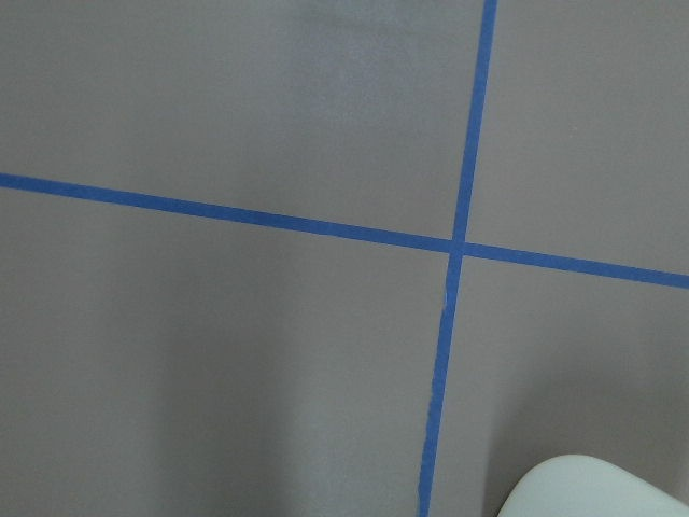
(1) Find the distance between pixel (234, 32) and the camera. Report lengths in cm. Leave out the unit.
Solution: 37.1
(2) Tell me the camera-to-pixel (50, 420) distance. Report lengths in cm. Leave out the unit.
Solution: 35.2
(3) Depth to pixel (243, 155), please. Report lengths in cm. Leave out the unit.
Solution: 36.7
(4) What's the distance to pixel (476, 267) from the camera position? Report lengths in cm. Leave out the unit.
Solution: 37.1
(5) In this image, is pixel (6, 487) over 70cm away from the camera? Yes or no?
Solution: No.
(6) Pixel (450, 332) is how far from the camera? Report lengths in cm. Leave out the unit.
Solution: 36.8
